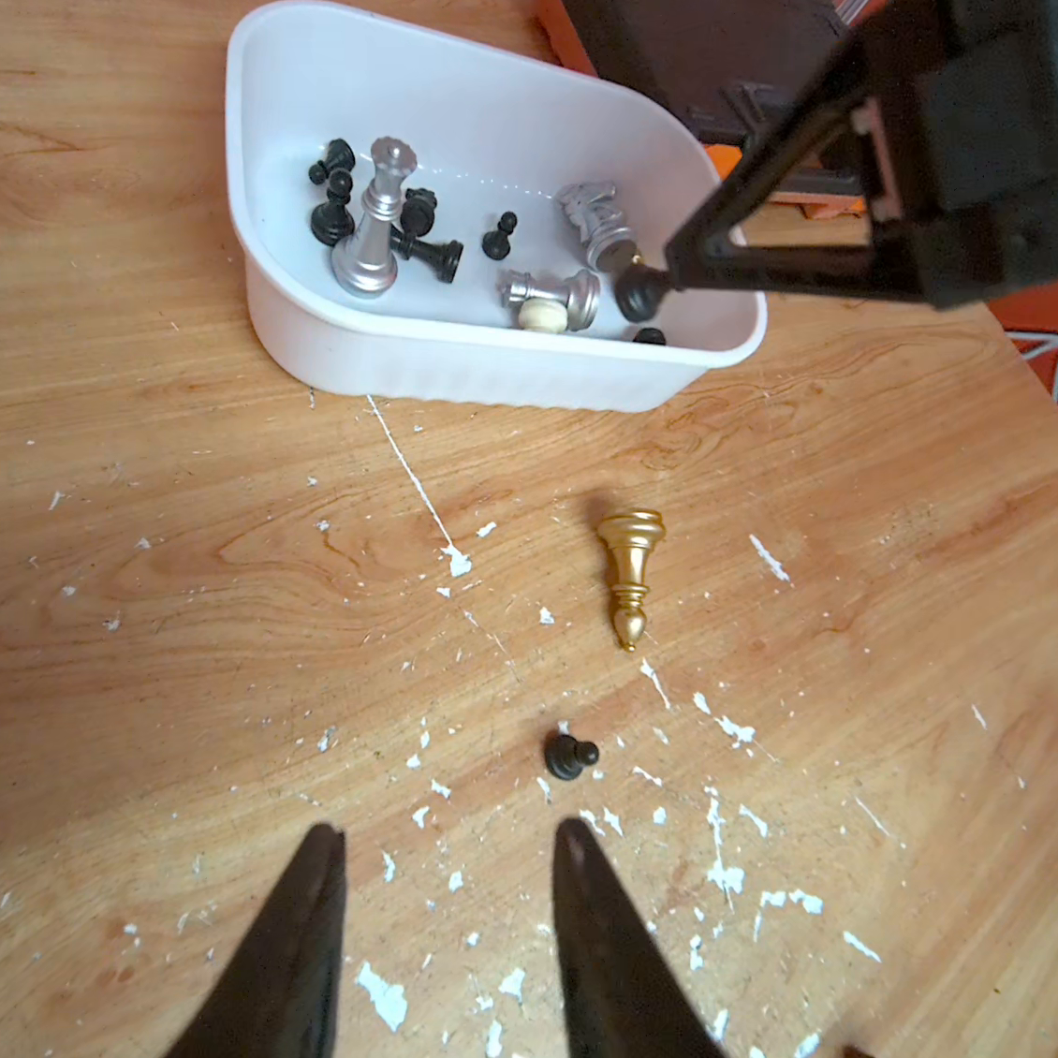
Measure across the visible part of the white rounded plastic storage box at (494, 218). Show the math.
Physical size ~ 16.6 cm
Opposite edges: (483, 403), (505, 51)
Apparent size = sqrt((505 - 483)**2 + (403 - 51)**2) = 353 px
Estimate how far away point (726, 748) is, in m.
0.275
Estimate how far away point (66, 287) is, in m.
0.254
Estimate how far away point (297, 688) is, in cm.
22.4
